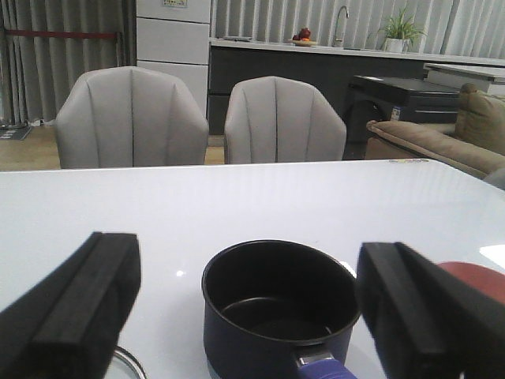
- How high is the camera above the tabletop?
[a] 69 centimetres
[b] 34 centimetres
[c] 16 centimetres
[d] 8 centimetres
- b
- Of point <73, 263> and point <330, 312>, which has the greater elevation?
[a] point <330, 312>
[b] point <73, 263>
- b
